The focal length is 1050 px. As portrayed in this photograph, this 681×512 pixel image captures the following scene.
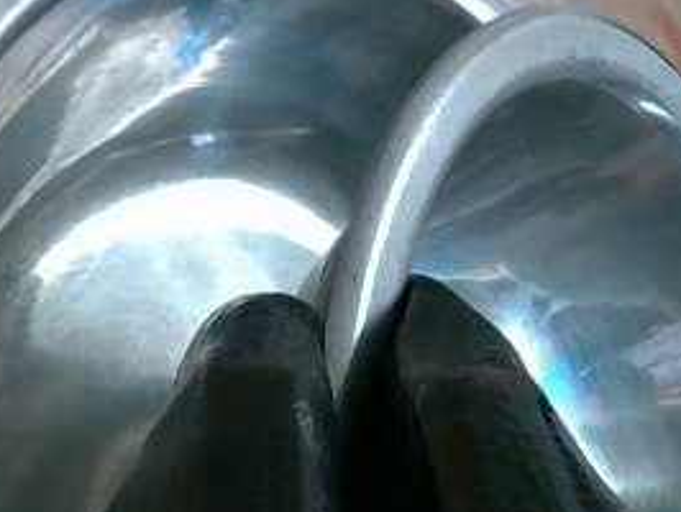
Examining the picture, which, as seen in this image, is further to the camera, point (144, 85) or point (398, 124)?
point (144, 85)

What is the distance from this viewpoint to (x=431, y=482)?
6.9 centimetres

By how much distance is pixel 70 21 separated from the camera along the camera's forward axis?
0.416 ft

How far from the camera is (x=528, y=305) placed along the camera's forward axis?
0.157 meters

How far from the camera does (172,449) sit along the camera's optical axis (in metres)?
0.068

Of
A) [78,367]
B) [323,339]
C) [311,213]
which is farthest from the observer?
[311,213]

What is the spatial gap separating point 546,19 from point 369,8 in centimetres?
3.4

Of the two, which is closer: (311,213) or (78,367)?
(78,367)

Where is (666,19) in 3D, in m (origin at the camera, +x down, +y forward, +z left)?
(-0.083, 0.372, -0.113)

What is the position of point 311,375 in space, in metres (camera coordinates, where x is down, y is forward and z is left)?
(0.009, 0.076, 0.002)

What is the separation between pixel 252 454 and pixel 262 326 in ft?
0.053

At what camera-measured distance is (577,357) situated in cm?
16.3

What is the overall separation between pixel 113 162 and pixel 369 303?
0.080m

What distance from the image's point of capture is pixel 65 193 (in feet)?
0.489

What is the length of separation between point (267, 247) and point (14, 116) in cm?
5.3

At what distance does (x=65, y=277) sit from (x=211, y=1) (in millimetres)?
44

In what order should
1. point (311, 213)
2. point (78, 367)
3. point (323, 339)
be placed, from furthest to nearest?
point (311, 213) → point (78, 367) → point (323, 339)

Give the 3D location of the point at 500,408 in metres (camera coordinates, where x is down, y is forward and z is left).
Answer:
(0.011, 0.073, -0.011)

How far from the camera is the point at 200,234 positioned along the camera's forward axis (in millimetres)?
165

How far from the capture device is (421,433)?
7.3 centimetres

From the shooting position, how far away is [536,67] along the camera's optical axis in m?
0.118

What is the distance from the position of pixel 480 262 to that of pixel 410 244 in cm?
6.0
